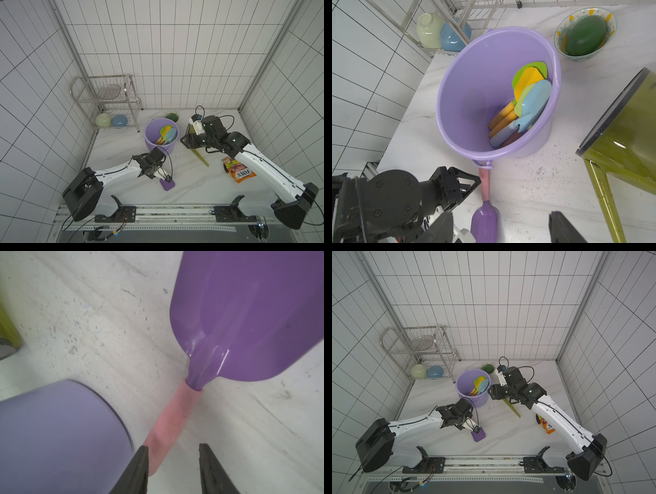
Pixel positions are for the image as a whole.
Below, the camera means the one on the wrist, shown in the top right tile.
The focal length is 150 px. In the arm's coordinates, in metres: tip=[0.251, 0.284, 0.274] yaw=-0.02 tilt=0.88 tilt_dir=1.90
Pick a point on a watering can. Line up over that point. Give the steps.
Watering can: pixel (655, 144)
Where the gripper would land: (547, 201)
Offset right in the image ≈ 0.158 m
Offset up in the image ≈ 0.074 m
Image right, in the arm's axes = (cos(yaw), sin(yaw)) = (cos(-0.02), sin(-0.02)) = (1.000, -0.020)
Image up, in the arm's axes = (-sin(yaw), cos(yaw)) = (0.020, 1.000)
Move = offset right · image right + offset up · image up = 0.158 · (1.000, -0.020) + 0.074 · (0.020, 1.000) = (0.159, 0.071) m
New position = tip + move = (0.251, 0.284) + (0.159, 0.071) = (0.410, 0.355) m
Distance to move = √(0.159² + 0.071²) = 0.174 m
Lined up before moving (within 0.02 m)? 0.174 ≥ 0.02, so no
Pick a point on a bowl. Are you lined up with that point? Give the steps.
Bowl: pixel (585, 35)
Where the gripper would land: (547, 201)
Offset right in the image ≈ 0.112 m
Offset up in the image ≈ 0.307 m
Image right, in the arm's axes = (cos(yaw), sin(yaw)) = (cos(-0.02), sin(-0.02)) = (1.000, -0.020)
Image up, in the arm's axes = (-sin(yaw), cos(yaw)) = (0.020, 1.000)
Move = offset right · image right + offset up · image up = 0.112 · (1.000, -0.020) + 0.307 · (0.020, 1.000) = (0.118, 0.305) m
New position = tip + move = (0.251, 0.284) + (0.118, 0.305) = (0.369, 0.589) m
Distance to move = √(0.118² + 0.305²) = 0.327 m
Lined up (within 0.02 m)? 0.327 ≥ 0.02, so no
